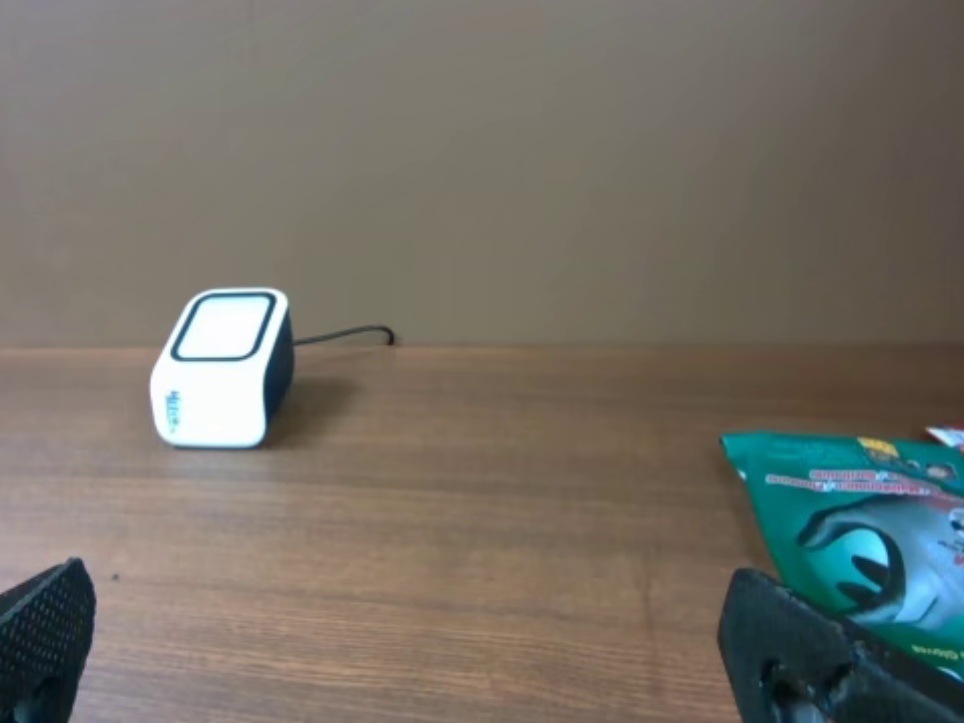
<question>Is the green packet @ <892, 543> rightward of where the gripper currently is?</question>
<answer>Yes</answer>
<question>How far forward until the jaws are level with the green packet @ <892, 543>? Measure in cm.</question>
<answer>19.2 centimeters</answer>
